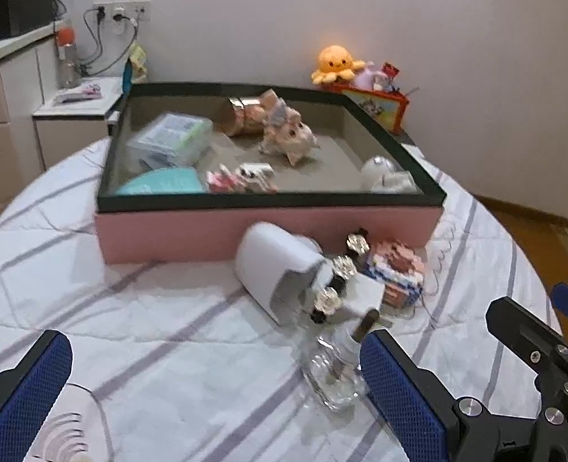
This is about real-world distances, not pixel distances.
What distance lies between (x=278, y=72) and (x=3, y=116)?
3.549ft

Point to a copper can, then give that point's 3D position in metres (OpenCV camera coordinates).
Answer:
(239, 122), at (-0.047, -0.121, 0.376)

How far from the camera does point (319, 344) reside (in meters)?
0.219

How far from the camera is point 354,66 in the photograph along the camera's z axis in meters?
1.217

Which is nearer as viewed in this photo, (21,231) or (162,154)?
(21,231)

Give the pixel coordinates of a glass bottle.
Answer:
[333, 372]

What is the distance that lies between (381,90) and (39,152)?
1388 mm

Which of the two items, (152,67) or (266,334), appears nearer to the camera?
(266,334)

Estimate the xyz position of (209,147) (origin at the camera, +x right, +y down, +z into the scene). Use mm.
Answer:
(-80, -93, 372)

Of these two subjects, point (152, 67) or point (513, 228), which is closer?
point (152, 67)

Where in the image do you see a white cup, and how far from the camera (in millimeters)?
[275,267], 214 millimeters

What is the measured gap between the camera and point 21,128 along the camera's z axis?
0.919 m

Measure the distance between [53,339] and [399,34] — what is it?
1.611m

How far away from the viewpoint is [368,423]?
181 millimetres

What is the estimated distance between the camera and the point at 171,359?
18.6 cm

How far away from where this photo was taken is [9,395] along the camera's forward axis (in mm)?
58

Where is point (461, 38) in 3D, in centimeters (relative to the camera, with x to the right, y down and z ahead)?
(87.8, -86.6, 130.2)

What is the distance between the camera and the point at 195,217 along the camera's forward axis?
0.226m

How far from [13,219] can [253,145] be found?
26.8 centimetres

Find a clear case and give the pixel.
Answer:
(170,137)

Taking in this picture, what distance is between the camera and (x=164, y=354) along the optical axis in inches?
7.38
